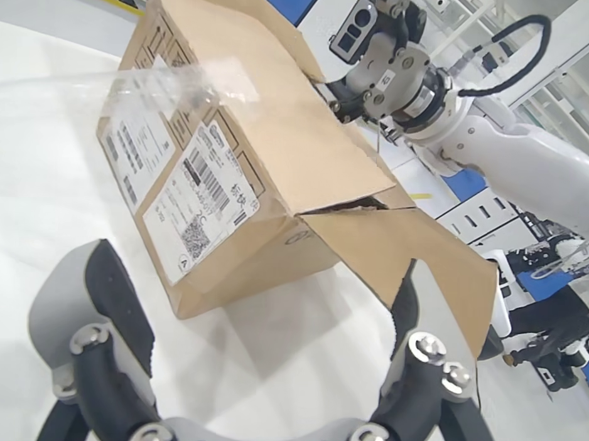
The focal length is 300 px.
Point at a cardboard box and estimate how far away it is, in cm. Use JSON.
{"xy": [243, 199], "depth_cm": 20.1}
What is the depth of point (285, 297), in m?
0.38
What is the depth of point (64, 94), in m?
0.33
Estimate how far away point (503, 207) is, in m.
2.57
